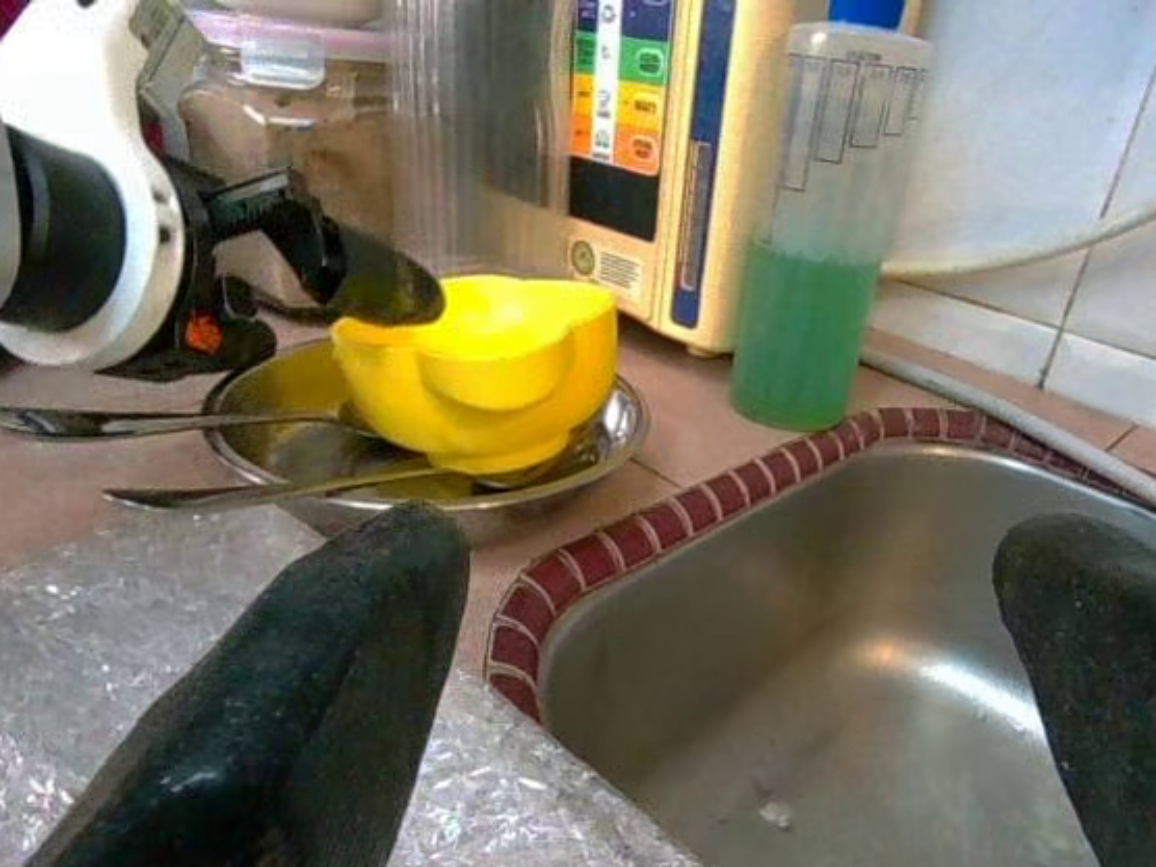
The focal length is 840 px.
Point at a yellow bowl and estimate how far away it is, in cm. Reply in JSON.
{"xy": [485, 389], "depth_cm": 27.2}
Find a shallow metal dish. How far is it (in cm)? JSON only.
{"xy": [300, 379], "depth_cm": 33.8}
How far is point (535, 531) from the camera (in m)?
0.300
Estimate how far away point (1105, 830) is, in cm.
8.0
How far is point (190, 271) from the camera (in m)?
0.222
